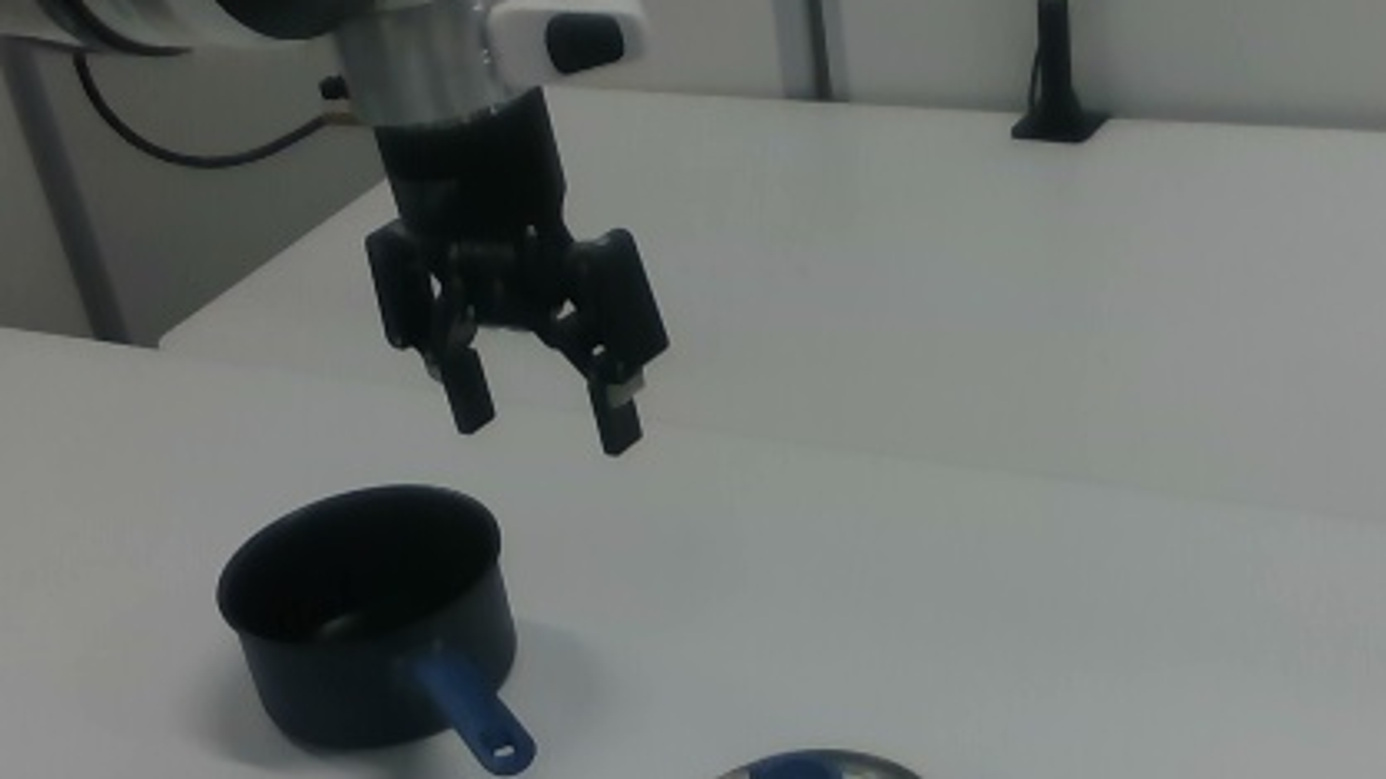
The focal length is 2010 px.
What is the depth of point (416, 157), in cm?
84.7
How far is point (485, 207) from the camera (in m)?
0.855
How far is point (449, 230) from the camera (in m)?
0.861
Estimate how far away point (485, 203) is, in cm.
85.5
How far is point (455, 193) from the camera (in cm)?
85.1
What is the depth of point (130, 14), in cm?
75.3
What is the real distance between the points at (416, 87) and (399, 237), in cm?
11.9
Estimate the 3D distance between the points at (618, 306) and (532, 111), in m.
0.090
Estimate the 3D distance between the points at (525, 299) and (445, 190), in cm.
6.1
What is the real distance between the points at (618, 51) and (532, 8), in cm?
4.1
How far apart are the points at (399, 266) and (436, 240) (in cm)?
7.0
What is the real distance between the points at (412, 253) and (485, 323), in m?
0.051
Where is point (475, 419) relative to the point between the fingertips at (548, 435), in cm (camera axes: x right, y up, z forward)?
-3.7, 0.9, 2.0
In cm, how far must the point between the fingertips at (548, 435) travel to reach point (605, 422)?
5.3
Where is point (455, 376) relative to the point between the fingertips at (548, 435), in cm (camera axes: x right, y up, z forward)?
-4.5, 2.9, 0.5
